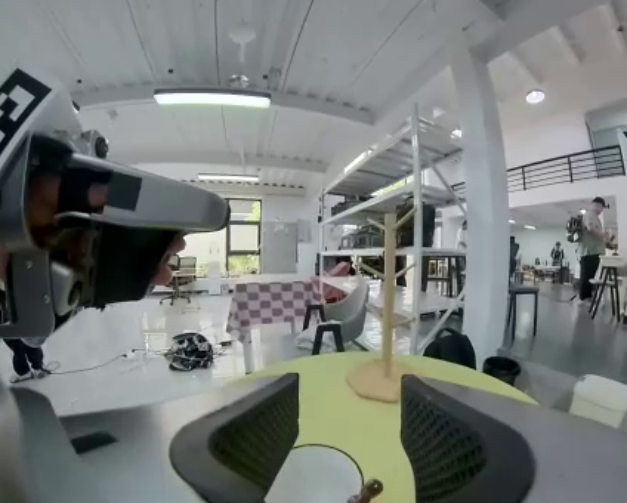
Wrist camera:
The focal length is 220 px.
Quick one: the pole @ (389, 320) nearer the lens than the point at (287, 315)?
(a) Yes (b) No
(a) Yes
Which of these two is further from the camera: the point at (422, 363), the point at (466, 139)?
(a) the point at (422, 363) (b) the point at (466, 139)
(b) the point at (466, 139)
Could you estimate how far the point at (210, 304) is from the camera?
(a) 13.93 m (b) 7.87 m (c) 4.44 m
(c) 4.44 m
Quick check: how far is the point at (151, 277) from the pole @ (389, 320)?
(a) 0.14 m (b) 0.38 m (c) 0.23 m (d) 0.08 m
(b) 0.38 m
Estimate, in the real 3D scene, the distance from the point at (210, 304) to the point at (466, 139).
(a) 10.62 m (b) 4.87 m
(b) 4.87 m
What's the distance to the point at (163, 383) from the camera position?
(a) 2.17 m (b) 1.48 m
(b) 1.48 m
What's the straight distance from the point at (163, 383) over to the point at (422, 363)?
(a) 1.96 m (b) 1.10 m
(a) 1.96 m
